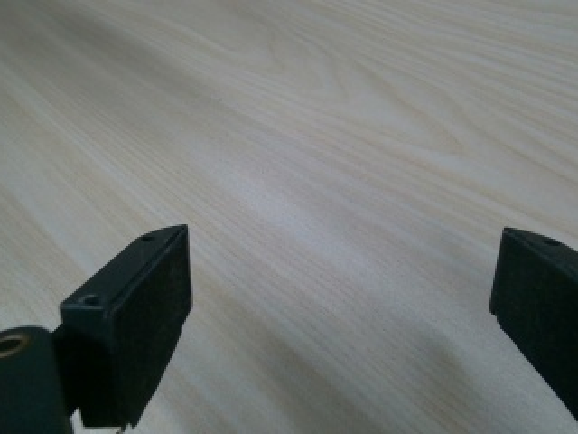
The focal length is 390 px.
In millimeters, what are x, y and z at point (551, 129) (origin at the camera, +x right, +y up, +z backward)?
(110, 37, -160)

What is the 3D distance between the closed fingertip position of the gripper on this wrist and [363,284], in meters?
0.030

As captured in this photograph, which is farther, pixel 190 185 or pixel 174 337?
pixel 190 185

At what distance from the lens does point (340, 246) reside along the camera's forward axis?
0.465ft

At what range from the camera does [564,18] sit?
0.196 meters

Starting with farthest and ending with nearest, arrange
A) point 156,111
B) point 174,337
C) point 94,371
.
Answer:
point 156,111, point 174,337, point 94,371

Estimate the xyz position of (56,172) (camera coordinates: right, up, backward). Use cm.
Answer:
(-10.1, 1.9, -17.4)

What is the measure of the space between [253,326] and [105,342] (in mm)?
70

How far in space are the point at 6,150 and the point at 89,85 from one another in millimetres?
50

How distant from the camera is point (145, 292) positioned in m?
0.073

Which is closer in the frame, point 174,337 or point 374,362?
point 174,337

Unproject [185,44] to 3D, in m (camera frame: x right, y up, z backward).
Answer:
(-0.056, 0.094, -0.214)

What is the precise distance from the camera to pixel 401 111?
0.569 ft

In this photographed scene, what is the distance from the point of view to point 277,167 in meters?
0.164

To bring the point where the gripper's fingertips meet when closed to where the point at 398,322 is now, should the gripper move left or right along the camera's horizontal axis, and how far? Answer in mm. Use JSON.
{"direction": "right", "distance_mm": 22}

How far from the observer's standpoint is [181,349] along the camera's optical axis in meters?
0.128

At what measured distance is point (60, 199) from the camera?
166 millimetres

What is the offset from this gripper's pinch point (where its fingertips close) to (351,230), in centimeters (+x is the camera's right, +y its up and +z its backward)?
(1.0, 0.1, -3.2)

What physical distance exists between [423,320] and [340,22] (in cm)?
16.5

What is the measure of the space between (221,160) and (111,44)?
114 millimetres

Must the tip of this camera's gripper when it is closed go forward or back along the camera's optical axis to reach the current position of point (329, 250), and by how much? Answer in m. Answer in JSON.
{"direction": "forward", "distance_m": 0.029}

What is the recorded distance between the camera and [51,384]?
5.4cm

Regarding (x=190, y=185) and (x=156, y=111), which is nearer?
(x=190, y=185)

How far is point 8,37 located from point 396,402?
28.2 cm

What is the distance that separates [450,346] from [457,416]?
2.0 cm

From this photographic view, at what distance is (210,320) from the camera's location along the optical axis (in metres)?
0.132

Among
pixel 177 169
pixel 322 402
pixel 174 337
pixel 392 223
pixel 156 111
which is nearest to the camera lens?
pixel 174 337
